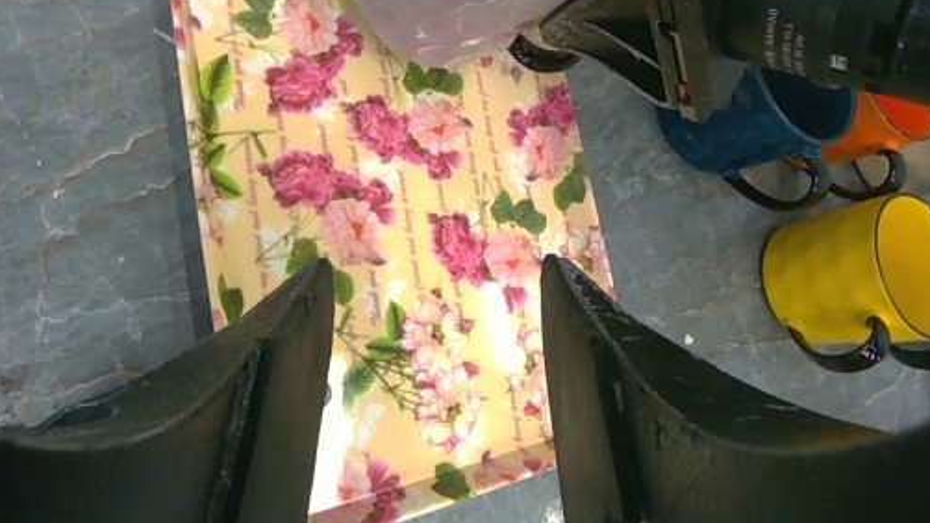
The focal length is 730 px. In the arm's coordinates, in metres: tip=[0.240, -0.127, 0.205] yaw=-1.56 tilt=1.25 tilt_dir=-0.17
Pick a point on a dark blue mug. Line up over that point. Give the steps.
Dark blue mug: pixel (760, 128)
Going straight down, the gripper lands at: (235, 356)
Offset right in the picture ≈ 0.269 m
Offset up in the picture ≈ 0.131 m
Picture right, in the arm's axes = (cos(yaw), sin(yaw)) = (cos(-1.56), sin(-1.56)) = (0.011, -1.000)
Picture up, in the arm's axes = (-sin(yaw), cos(yaw)) = (1.000, 0.011)
Move = offset right × picture right + offset up × picture up = 0.269 × (0.011, -1.000) + 0.131 × (1.000, 0.011) = (0.134, -0.268) m
Target = tip + move = (0.240, -0.127) + (0.134, -0.268) = (0.374, -0.395) m
Length of the move = √(0.134² + (-0.268)²) = 0.300 m
Already lined up (within 0.02 m)? 0.300 ≥ 0.02, so no
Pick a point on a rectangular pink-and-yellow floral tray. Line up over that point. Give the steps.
Rectangular pink-and-yellow floral tray: pixel (306, 165)
Going straight down, the gripper lands at: (235, 356)
Offset right in the picture ≈ 0.025 m
Offset up in the picture ≈ 0.089 m
Picture right, in the arm's axes = (cos(yaw), sin(yaw)) = (cos(-1.56), sin(-1.56)) = (0.011, -1.000)
Picture up, in the arm's axes = (-sin(yaw), cos(yaw)) = (1.000, 0.011)
Move = offset right × picture right + offset up × picture up = 0.025 × (0.011, -1.000) + 0.089 × (1.000, 0.011) = (0.089, -0.024) m
Target = tip + move = (0.240, -0.127) + (0.089, -0.024) = (0.329, -0.151) m
Length of the move = √(0.089² + (-0.024)²) = 0.092 m
Already lined up (within 0.02 m)? 0.092 ≥ 0.02, so no
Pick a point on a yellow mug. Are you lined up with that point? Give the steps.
Yellow mug: pixel (862, 277)
Going straight down, the gripper lands at: (235, 356)
Offset right in the picture ≈ 0.335 m
Offset up in the picture ≈ 0.050 m
Picture right, in the arm's axes = (cos(yaw), sin(yaw)) = (cos(-1.56), sin(-1.56)) = (0.011, -1.000)
Picture up, in the arm's axes = (-sin(yaw), cos(yaw)) = (1.000, 0.011)
Move = offset right × picture right + offset up × picture up = 0.335 × (0.011, -1.000) + 0.050 × (1.000, 0.011) = (0.054, -0.334) m
Target = tip + move = (0.240, -0.127) + (0.054, -0.334) = (0.294, -0.461) m
Length of the move = √(0.054² + (-0.334)²) = 0.338 m
Lined up (within 0.02 m)? 0.338 ≥ 0.02, so no
